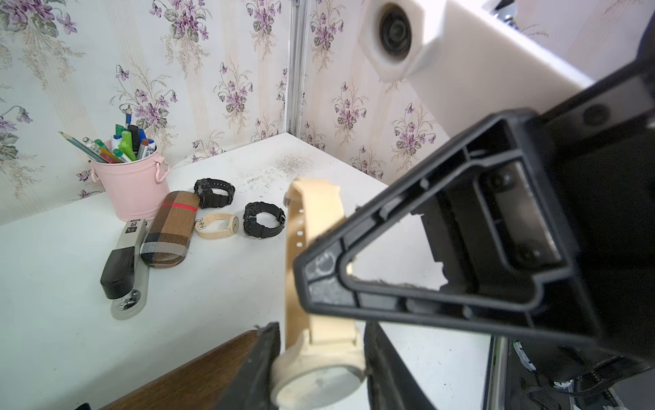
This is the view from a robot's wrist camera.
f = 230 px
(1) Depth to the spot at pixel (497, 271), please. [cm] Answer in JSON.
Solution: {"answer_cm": 7.0}
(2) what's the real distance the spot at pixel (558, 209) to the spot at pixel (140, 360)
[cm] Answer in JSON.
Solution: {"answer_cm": 39.0}
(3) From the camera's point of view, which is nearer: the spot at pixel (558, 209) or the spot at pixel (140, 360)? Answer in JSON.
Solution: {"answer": "spot at pixel (558, 209)"}
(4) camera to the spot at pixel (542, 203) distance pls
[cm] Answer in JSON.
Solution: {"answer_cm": 6.3}
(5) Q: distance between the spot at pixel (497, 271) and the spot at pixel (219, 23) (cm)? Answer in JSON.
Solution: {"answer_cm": 70.0}
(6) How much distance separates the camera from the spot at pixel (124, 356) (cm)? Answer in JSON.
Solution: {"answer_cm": 27.1}
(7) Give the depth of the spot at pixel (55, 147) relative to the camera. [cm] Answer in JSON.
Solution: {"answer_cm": 41.4}
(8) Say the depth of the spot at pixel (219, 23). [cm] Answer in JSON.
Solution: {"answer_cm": 54.5}
